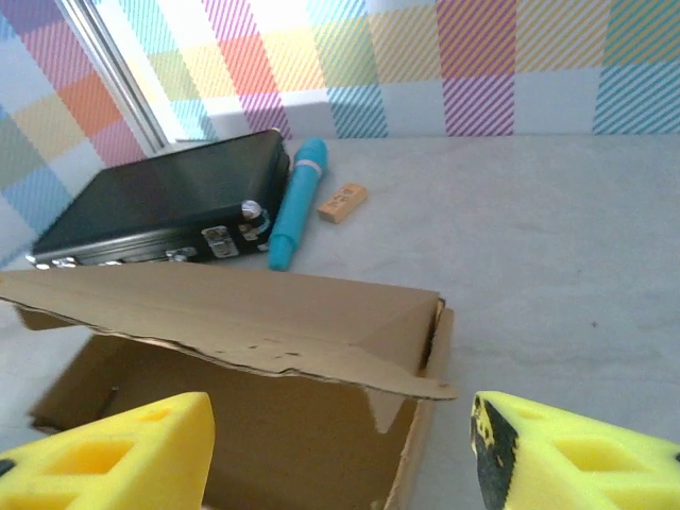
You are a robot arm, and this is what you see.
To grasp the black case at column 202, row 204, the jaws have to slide left.
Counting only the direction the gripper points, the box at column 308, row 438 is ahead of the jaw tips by 0.140 metres.
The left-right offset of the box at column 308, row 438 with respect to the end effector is 0.021 metres to the left.
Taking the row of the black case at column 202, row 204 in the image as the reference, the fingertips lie below it.
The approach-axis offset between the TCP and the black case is 0.371 metres.
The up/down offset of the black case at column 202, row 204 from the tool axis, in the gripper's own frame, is 0.080 metres down.
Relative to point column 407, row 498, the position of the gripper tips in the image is higher.
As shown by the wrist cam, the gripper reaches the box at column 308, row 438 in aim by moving down.
